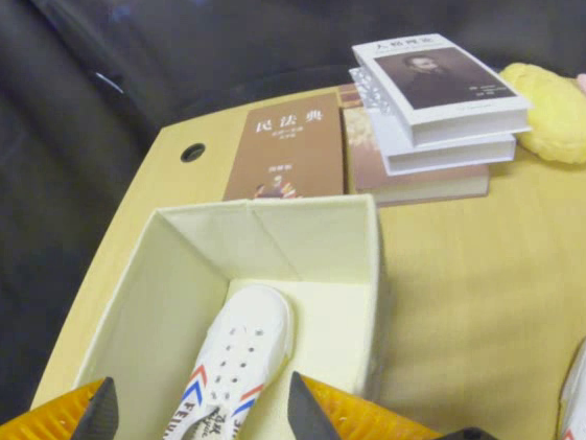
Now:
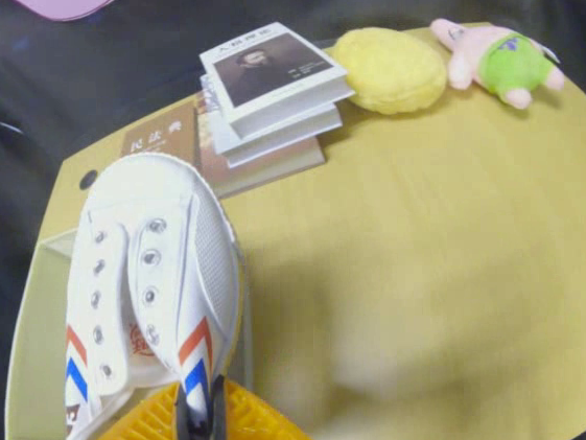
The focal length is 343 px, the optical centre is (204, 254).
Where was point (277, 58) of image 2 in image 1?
[451, 70]
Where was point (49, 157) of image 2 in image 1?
[149, 120]
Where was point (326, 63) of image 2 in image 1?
[508, 90]
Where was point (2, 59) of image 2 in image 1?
[122, 7]
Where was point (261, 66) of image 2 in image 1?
[434, 74]
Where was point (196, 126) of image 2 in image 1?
[342, 121]
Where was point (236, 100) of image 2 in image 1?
[414, 103]
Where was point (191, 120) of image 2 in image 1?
[335, 113]
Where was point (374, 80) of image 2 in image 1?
[549, 122]
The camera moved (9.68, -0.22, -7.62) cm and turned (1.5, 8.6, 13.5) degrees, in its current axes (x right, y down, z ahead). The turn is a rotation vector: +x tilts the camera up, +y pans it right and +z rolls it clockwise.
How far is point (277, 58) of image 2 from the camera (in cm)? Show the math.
Match in image 1: (451, 70)
Lens distortion: too large to triangulate
Estimated depth: about 41.8 cm
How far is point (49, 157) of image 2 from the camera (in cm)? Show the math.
Match in image 1: (149, 120)
Lens distortion: too large to triangulate
Estimated depth: about 95.7 cm
